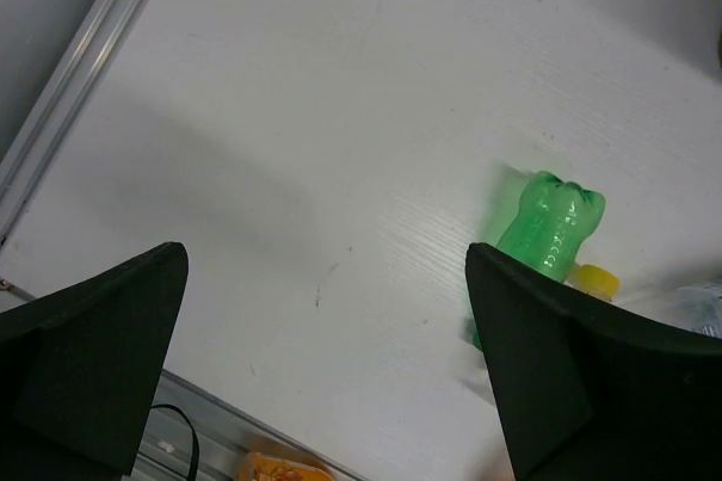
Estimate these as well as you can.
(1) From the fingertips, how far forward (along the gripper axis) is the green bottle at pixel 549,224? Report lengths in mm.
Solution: Roughly 133 mm
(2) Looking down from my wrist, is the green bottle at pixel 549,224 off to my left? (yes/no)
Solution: No
